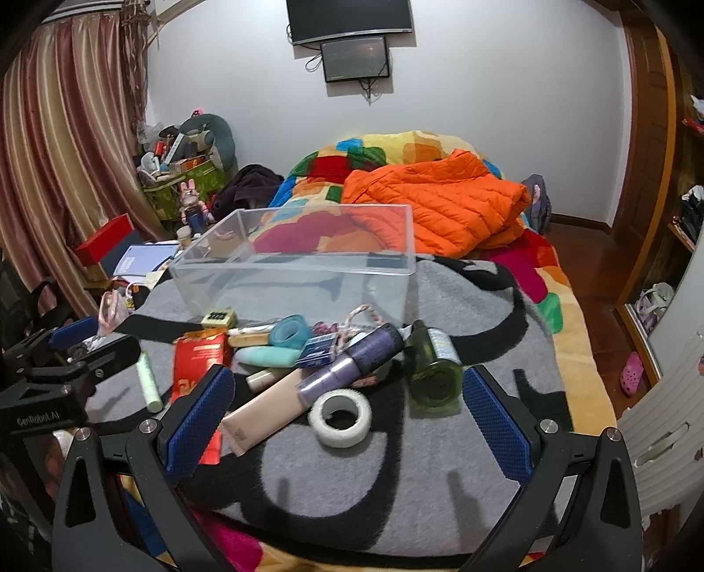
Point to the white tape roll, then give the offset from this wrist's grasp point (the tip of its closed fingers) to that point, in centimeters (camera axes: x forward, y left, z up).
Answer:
[339, 412], offset (6.3, 0.5, -5.5)

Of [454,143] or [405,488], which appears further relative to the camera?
[454,143]

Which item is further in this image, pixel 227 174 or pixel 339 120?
pixel 227 174

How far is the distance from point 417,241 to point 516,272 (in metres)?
0.23

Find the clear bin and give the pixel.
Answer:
[299, 268]

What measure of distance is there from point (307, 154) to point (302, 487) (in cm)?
191.2

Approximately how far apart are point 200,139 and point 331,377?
6.590ft

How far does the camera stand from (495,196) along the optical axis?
1.635 feet

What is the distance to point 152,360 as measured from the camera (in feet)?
0.80

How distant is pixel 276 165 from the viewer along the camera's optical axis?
1773 millimetres

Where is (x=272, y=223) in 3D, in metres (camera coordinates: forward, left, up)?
(0.382, 0.107, 0.102)

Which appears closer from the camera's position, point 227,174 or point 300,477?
point 300,477

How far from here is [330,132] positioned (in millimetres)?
1581

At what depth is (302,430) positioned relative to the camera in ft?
0.59

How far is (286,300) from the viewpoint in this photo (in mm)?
259

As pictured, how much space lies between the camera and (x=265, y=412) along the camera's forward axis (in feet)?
0.58

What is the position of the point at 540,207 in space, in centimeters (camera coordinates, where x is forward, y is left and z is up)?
(131.6, -121.2, 53.2)

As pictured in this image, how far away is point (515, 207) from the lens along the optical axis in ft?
1.61

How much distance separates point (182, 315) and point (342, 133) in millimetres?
1678
